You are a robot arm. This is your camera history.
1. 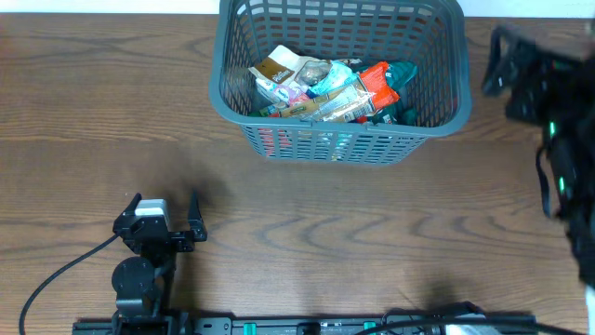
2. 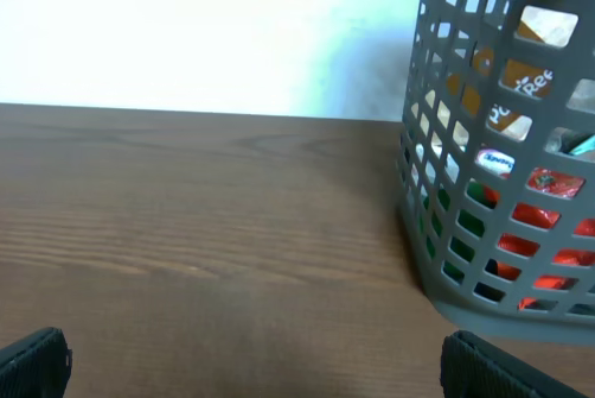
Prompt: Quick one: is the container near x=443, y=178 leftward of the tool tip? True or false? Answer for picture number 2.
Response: false

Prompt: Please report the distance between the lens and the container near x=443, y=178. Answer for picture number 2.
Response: 26.8 centimetres

